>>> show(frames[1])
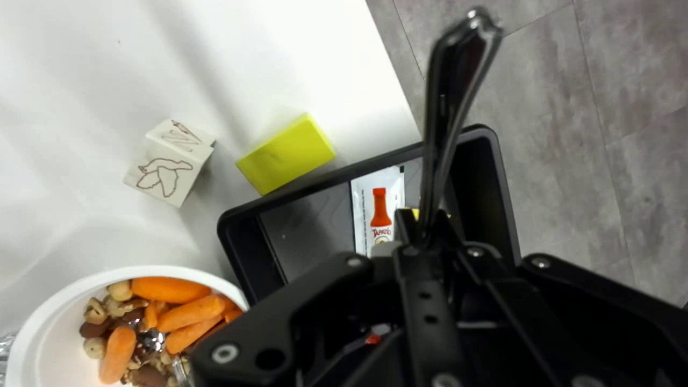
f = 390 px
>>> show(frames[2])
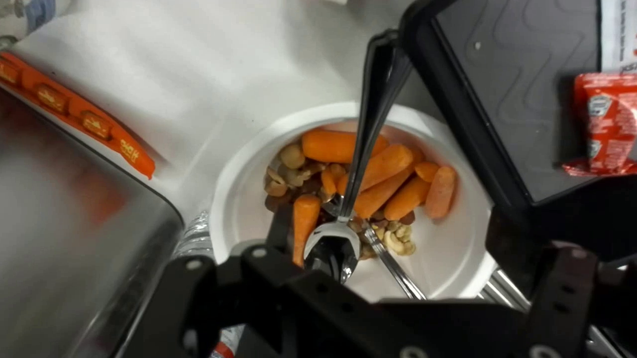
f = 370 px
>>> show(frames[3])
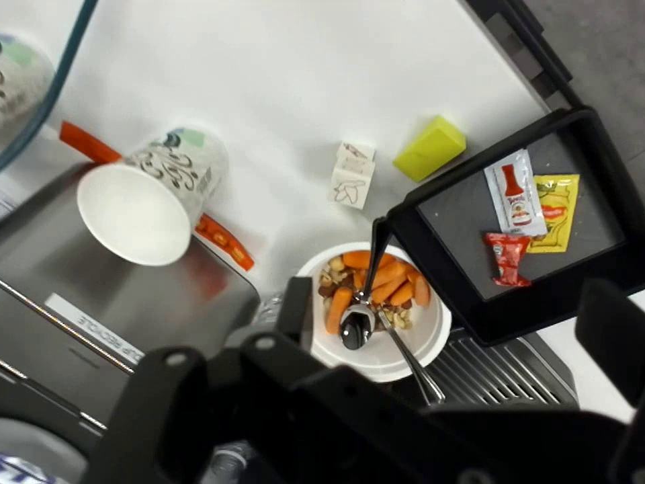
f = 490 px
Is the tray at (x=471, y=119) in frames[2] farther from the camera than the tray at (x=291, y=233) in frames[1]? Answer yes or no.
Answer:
No
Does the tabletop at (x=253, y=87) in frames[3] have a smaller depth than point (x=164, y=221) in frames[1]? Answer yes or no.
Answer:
No
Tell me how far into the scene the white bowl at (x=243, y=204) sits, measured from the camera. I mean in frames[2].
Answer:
20.4 centimetres
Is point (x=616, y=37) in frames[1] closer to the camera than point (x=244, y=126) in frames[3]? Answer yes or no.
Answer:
No
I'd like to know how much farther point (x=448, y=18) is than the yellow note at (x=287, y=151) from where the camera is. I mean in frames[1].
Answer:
77.9 centimetres
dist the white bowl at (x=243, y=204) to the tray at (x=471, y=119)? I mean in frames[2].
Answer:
12.4 centimetres
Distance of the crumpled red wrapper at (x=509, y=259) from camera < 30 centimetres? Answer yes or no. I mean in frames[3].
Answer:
No
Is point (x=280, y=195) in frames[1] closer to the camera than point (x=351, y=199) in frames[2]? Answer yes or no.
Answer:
No
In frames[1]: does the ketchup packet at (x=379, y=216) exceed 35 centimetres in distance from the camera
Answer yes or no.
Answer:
No
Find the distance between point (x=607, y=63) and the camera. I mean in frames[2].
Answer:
16.7 centimetres
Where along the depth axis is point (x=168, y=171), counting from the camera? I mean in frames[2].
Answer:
25.5 centimetres
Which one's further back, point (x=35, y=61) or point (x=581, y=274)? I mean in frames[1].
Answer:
Point (x=35, y=61)
